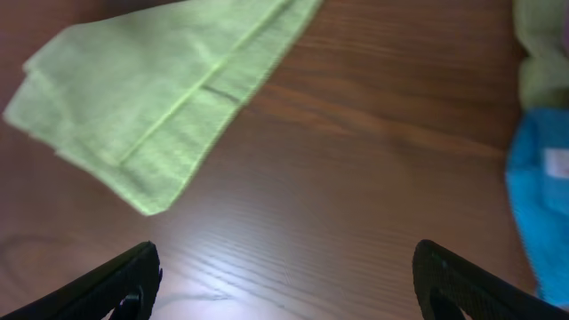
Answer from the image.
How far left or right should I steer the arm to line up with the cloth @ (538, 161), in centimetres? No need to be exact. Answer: 20 right
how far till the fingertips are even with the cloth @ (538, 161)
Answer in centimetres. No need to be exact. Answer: 13
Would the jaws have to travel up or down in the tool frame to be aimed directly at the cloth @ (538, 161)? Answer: down
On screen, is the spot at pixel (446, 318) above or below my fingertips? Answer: below
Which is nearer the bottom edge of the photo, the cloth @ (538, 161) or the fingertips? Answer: the fingertips
